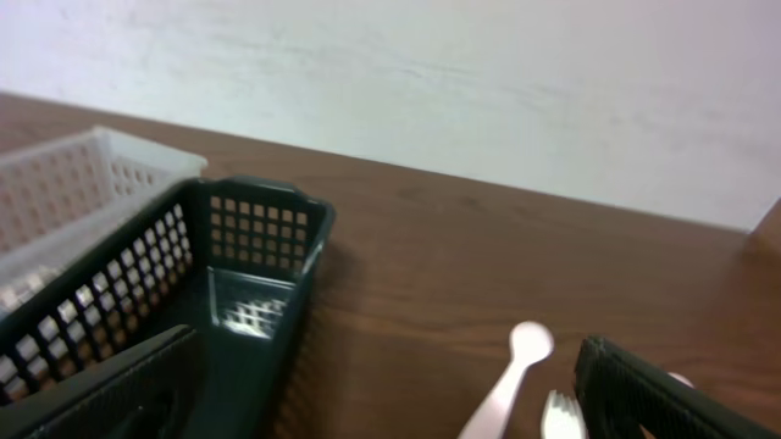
Which direction, left or right, would the white plastic fork seen at <563, 415> travel in this view if relocated to the gripper's other side? Left
If the camera pans right, will the dark basket seen at <204, 266> drift toward the middle of the frame? No
To get the white plastic fork seen at <563, 415> closer to the gripper, should someone slide it right or left in the camera image? Left
